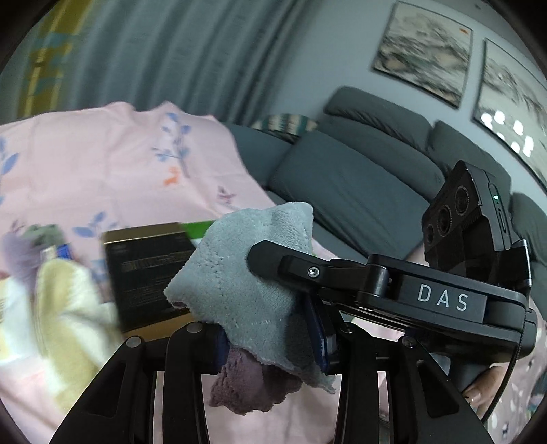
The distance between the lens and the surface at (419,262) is 54cm.
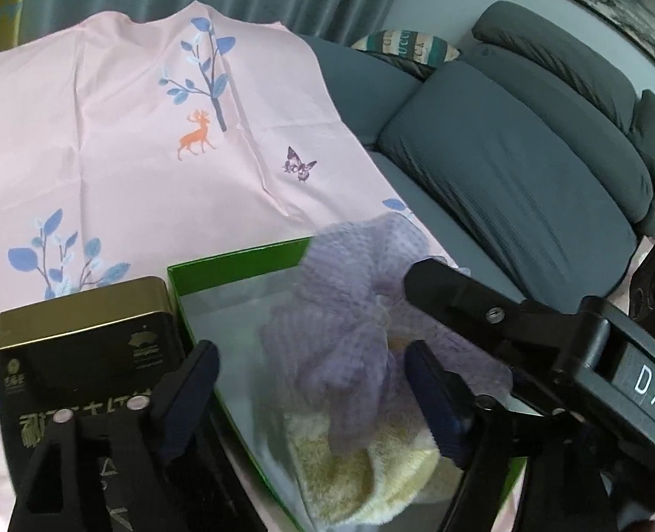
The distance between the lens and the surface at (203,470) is 9cm.
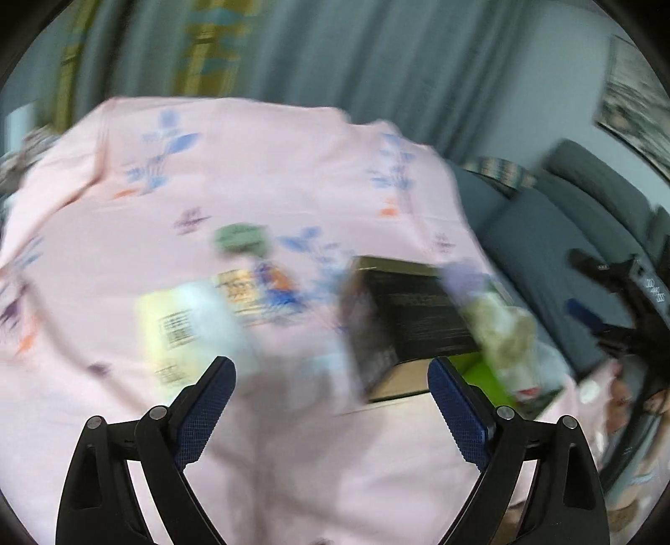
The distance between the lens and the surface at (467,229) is 68cm.
